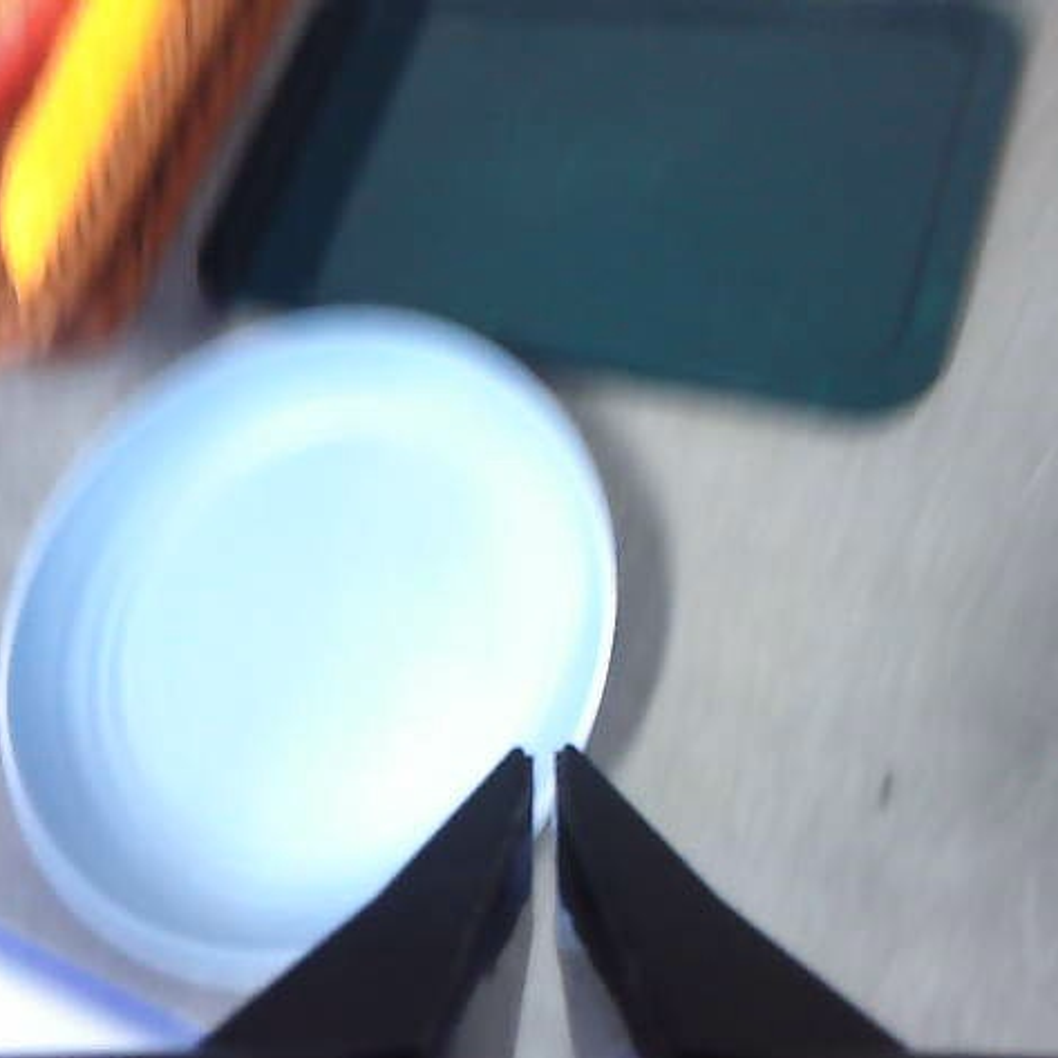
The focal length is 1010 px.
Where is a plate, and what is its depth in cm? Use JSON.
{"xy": [309, 638], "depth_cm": 31.7}
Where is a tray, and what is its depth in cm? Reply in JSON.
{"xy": [656, 202], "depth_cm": 33.2}
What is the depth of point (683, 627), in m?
0.29
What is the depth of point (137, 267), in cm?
37.5
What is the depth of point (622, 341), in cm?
31.9
